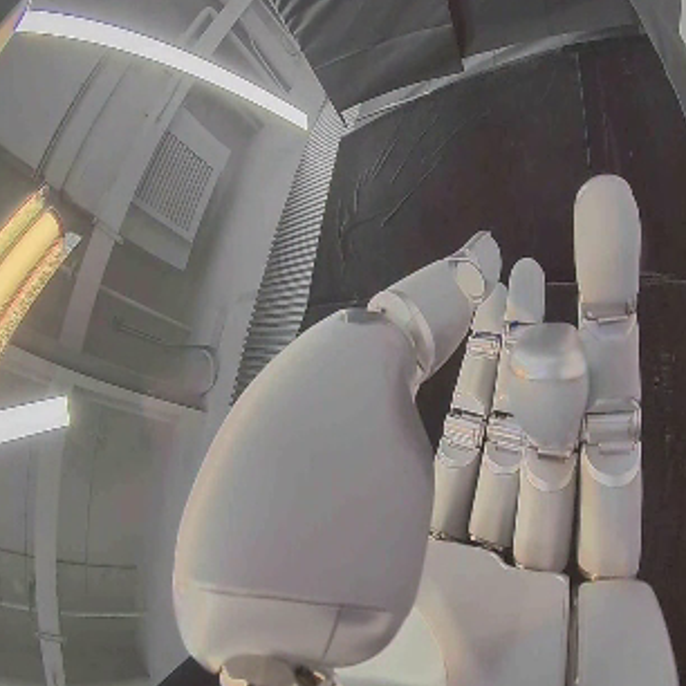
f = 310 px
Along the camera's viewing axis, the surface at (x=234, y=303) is 156 cm out.
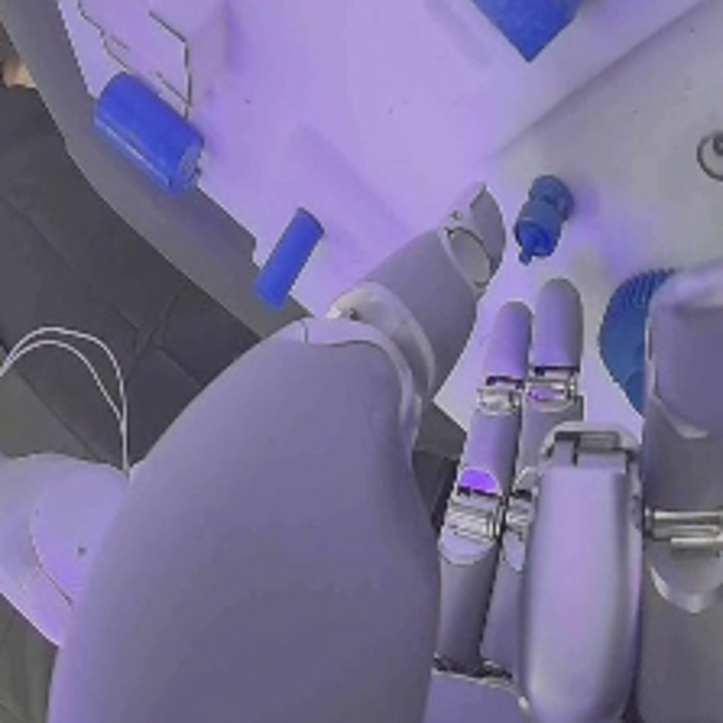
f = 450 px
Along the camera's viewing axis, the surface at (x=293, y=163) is 20 cm out.
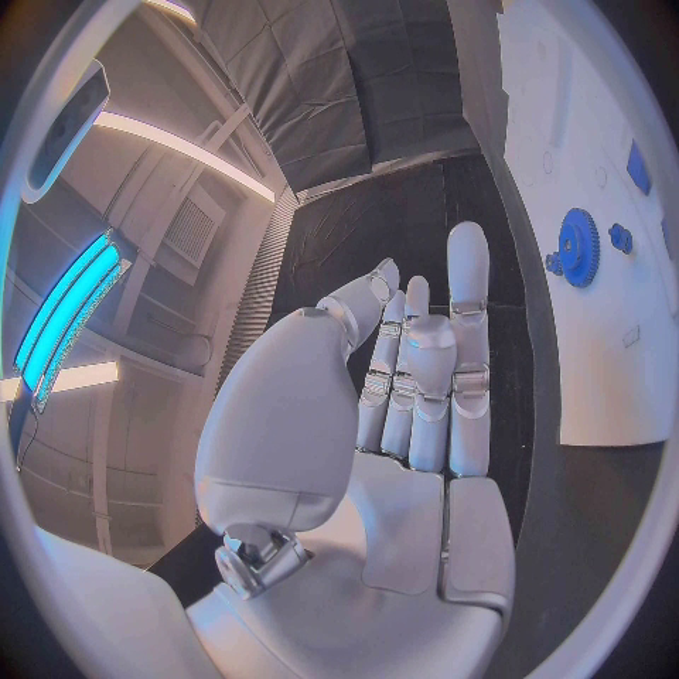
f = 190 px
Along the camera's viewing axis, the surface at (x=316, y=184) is 113 cm out.
